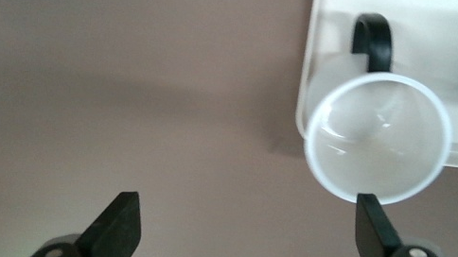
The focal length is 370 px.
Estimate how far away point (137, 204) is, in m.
0.15
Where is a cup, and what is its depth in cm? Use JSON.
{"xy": [378, 127], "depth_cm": 32.5}
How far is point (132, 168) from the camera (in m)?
0.35
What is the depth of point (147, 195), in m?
0.36
